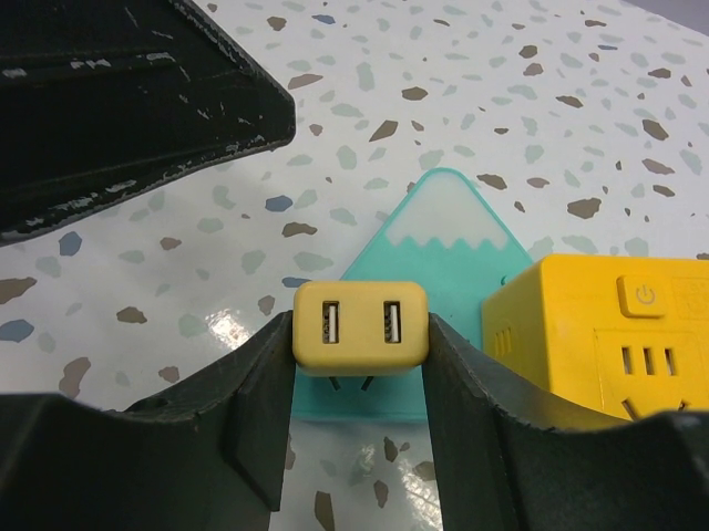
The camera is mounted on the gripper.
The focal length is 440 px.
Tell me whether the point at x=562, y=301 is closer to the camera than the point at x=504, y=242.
yes
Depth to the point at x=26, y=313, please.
212 mm
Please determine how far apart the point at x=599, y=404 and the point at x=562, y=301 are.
29 mm
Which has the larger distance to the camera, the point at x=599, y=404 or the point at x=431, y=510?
the point at x=431, y=510
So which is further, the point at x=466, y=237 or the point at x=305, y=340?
the point at x=466, y=237
